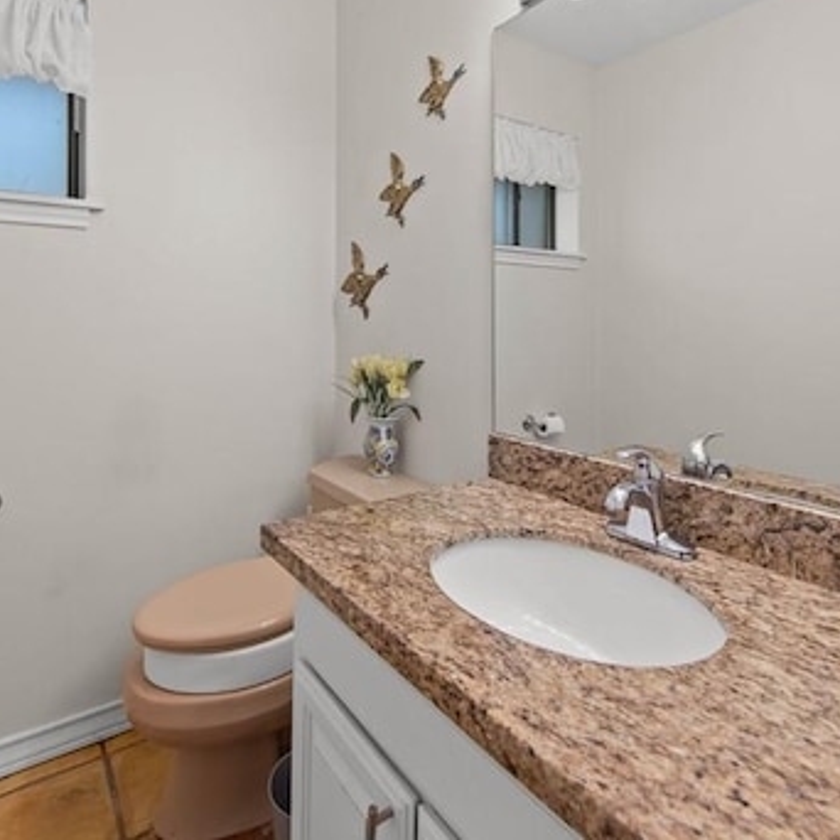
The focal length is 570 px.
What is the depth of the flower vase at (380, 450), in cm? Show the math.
Edge pixels: (380, 417), (380, 476)
Real size ≈ 17.9 cm
Apparent size = 476 - 417 = 59 px
Distance = focal length · real size / apparent size = 570 · 17.9 / 59 = 172.9 cm
